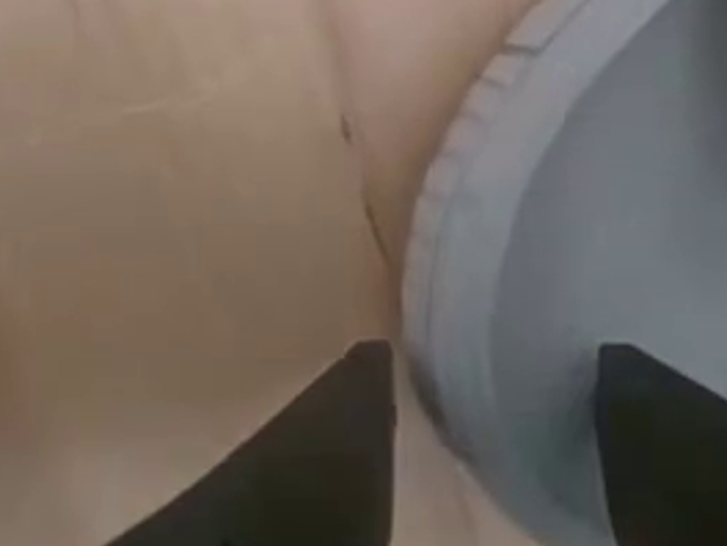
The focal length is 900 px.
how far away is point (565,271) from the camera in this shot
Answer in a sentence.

It's about 11.0 centimetres away.

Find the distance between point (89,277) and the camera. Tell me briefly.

Roughly 10.3 centimetres.

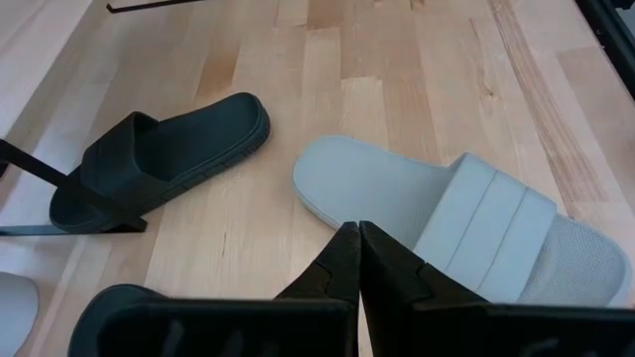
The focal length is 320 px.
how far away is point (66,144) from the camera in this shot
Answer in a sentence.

It's about 41.1 centimetres away.

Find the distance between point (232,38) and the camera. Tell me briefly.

Roughly 46.1 centimetres.

